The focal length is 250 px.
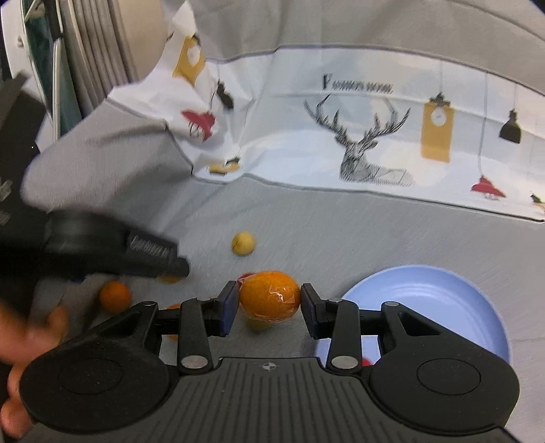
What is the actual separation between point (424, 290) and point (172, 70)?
0.50 m

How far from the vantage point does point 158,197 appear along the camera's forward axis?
0.35 metres

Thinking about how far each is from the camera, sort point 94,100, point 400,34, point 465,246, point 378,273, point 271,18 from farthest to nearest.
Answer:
point 94,100 > point 271,18 > point 400,34 > point 465,246 > point 378,273

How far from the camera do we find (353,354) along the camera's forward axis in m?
0.06

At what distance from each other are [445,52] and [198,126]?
1.498ft

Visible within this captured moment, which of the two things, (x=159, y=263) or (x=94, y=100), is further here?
(x=94, y=100)

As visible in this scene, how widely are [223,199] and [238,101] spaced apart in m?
0.21

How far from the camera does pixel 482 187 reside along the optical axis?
325 millimetres

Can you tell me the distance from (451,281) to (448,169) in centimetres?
25.5

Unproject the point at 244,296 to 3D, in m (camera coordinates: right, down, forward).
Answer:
(-0.015, 0.038, 0.137)

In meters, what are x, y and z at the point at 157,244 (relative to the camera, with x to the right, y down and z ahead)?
(-0.060, 0.008, 0.126)

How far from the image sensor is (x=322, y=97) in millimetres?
413

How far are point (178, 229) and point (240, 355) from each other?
19.9cm

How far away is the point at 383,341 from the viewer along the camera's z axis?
78 mm

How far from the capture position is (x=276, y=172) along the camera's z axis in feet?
1.32

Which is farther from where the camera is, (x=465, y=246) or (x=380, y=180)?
(x=380, y=180)

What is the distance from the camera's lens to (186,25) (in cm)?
28.1

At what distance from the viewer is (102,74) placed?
57.5cm

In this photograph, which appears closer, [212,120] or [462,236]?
[462,236]

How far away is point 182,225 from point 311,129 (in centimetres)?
29.3

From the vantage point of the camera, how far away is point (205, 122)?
399 mm

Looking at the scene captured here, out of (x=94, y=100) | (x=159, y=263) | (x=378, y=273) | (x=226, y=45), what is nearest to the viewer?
(x=159, y=263)

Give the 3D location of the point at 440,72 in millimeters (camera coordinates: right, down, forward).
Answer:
(296, -271, 308)
